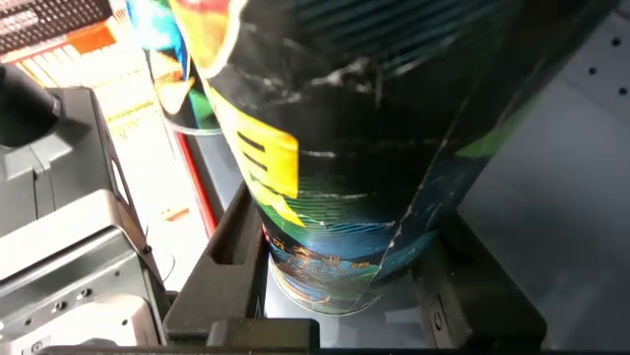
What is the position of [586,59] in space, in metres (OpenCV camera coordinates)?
(0.185, -0.081, 0.218)

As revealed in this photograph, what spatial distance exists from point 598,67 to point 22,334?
0.533m

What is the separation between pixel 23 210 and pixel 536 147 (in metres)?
0.504

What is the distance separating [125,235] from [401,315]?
276 mm

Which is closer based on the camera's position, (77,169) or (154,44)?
(154,44)

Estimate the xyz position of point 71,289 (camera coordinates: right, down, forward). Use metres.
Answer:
(-0.245, 0.111, 0.324)

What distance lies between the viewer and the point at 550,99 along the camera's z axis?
0.737 feet

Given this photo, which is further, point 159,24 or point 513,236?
point 513,236

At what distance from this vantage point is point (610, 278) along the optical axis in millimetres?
171

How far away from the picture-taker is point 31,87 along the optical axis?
14.93 inches

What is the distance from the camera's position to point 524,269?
7.16 inches

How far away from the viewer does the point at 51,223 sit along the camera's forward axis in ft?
1.089

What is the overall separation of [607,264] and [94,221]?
0.406 metres

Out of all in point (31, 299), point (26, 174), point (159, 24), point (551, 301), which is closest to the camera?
point (159, 24)

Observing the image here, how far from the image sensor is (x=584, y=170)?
20.3 cm

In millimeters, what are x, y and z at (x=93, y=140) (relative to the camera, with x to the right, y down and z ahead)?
(-278, -49, 403)

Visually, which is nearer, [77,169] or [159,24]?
[159,24]

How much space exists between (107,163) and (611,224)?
46.7cm

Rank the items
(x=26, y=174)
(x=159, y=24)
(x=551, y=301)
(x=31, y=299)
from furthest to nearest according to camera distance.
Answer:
(x=26, y=174) > (x=31, y=299) > (x=551, y=301) > (x=159, y=24)

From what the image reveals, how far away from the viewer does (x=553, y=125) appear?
217 mm

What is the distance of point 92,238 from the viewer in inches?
12.67

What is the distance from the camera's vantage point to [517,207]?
0.648ft

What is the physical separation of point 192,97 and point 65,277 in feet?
0.951
